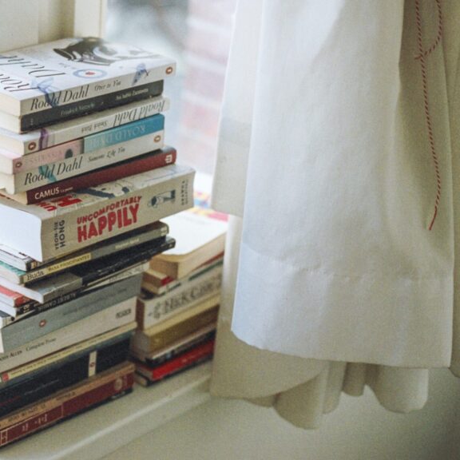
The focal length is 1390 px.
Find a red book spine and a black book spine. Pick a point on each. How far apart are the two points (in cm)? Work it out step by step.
Red book spine: at (103, 175), depth: about 131.7 cm
Black book spine: at (50, 382), depth: about 136.6 cm
Gap in the image plane: about 20.7 cm
Depth gap = 136.6 - 131.7 = 4.9 cm
Straight-line distance = sqrt(gap in the image plane^2 + depth gap^2) = sqrt(20.7^2 + 4.9^2) = 21.3 cm
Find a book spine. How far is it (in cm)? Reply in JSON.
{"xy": [110, 215], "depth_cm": 130.8}
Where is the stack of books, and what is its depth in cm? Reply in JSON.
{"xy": [47, 228], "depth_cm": 125.5}
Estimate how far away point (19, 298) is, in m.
1.290
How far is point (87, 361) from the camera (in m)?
1.392
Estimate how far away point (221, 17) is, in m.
1.711
